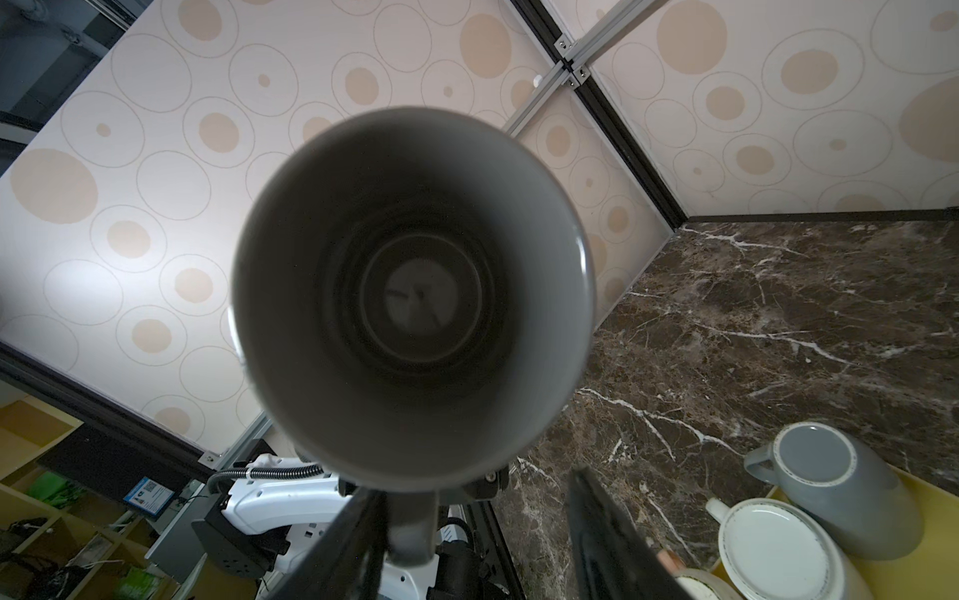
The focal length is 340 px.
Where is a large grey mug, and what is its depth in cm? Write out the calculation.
Position in the image: (830, 473)
Edges: (816, 519), (872, 450)
Span in pixels = sqrt((872 - 816)^2 + (519 - 450)^2) = 89 px
True span: about 6.8 cm
Depth = focal length * true span / span in pixels = 340 * 6.8 / 89 = 26.0 cm
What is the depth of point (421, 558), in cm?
9.2
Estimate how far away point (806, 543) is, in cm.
26.8
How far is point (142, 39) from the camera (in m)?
0.516
